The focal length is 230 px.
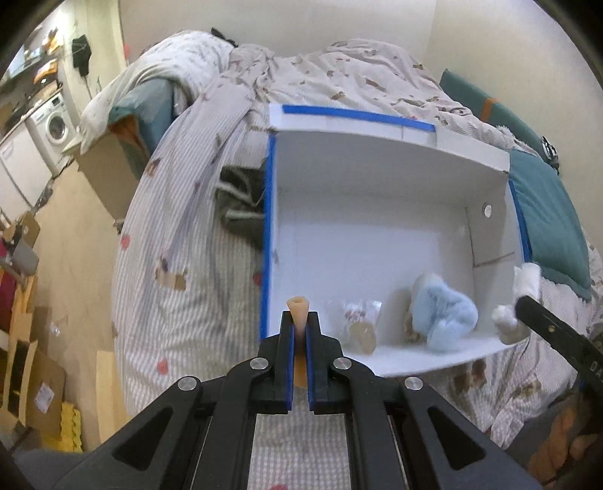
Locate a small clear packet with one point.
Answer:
(362, 324)

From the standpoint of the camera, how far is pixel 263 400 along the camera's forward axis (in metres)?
0.066

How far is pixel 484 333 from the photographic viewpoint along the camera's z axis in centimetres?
26.5

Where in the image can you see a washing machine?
[57,124]

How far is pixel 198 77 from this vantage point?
0.455 meters

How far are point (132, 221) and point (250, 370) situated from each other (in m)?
0.368

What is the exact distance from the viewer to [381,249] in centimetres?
31.1

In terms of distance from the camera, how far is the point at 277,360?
82mm

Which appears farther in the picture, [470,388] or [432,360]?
[470,388]

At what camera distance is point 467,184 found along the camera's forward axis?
26.4 cm

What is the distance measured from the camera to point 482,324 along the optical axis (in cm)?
27.7

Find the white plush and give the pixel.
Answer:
(505, 320)

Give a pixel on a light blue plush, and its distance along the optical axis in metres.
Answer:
[445,317], 0.216 metres

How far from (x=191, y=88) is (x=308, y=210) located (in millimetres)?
484

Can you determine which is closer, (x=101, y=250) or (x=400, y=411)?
(x=400, y=411)

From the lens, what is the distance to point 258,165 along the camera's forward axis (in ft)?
1.463

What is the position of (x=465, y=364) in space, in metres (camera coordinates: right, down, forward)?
(0.251, 0.162, 0.256)

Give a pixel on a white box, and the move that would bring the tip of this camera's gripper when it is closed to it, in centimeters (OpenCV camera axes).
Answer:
[362, 136], offset (6.5, -15.9, 8.0)

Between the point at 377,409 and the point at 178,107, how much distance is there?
2.141 ft

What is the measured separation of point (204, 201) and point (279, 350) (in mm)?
349

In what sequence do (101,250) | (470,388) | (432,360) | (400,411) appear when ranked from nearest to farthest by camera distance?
(400,411), (432,360), (470,388), (101,250)

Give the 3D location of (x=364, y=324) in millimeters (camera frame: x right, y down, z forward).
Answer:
(72, 75, 243)
